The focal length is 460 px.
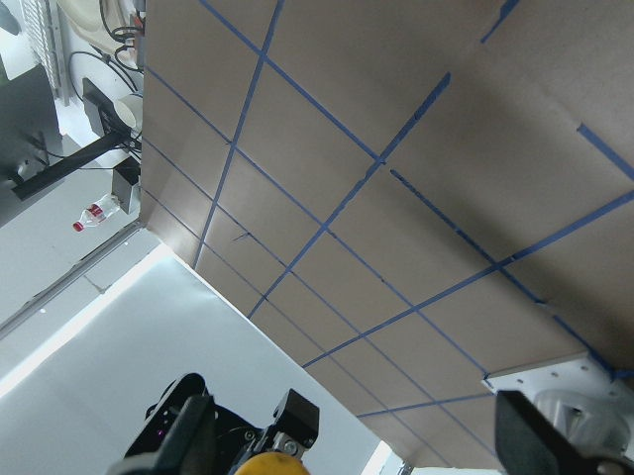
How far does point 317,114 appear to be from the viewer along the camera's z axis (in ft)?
2.331

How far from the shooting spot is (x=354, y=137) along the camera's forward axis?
70.0cm

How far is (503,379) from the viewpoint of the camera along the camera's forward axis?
867mm

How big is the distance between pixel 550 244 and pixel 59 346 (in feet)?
6.779

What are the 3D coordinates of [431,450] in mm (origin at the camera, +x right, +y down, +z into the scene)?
(333, 623, 1350)

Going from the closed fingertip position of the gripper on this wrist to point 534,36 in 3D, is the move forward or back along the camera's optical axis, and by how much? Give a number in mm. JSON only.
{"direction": "forward", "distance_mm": 303}

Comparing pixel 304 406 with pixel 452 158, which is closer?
pixel 304 406

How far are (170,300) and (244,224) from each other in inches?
52.21

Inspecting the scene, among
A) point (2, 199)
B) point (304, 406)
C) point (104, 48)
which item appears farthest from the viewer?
point (2, 199)

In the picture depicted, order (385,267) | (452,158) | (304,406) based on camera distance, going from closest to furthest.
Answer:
(304,406) < (452,158) < (385,267)

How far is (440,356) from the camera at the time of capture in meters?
0.976

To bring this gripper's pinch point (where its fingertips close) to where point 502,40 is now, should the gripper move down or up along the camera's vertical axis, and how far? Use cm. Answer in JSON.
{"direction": "up", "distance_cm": 26.8}

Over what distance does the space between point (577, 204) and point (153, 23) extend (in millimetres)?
716

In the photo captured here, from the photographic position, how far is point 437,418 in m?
1.178

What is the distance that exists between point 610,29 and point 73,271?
138.0 centimetres

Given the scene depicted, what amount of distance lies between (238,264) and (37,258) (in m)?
1.469

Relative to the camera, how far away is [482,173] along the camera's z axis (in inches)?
23.99

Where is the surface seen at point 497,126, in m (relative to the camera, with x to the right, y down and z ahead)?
(0.216, -0.136, 0.552)

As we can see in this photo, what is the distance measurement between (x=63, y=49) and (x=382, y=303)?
1.052 m

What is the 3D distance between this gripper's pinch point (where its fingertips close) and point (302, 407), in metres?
0.186

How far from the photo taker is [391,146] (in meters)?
0.671

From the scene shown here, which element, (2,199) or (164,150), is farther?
(2,199)

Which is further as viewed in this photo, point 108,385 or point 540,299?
point 108,385

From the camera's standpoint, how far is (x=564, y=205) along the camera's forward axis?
571mm

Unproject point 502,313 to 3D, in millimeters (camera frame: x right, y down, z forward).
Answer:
(309, 125, 771)

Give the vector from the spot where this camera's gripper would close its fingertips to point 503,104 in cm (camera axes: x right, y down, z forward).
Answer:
(20.2, -21.3, 37.0)

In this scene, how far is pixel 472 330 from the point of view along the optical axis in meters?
0.850
